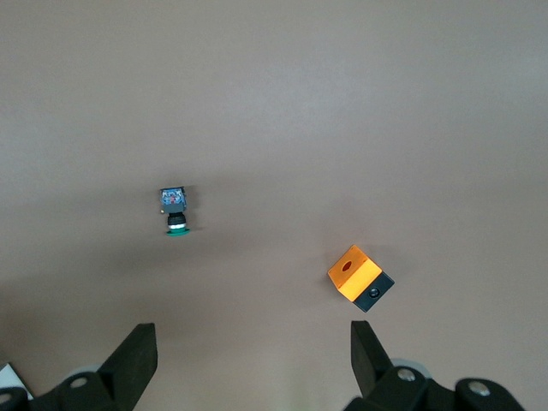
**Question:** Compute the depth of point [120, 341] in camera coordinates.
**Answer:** 23.6 inches

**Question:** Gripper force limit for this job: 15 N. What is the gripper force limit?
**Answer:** 15 N

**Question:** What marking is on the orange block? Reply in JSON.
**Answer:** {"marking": "dark round spot"}

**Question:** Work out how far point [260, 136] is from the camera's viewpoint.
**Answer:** 21.5 inches

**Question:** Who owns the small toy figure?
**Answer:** The photo can't show who owns it.

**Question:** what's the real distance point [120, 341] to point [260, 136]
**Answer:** 17.6 inches

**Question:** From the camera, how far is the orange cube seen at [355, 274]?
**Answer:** 20.9 inches

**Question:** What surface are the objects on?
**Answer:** They are on a plain, smooth greyish-beige surface.

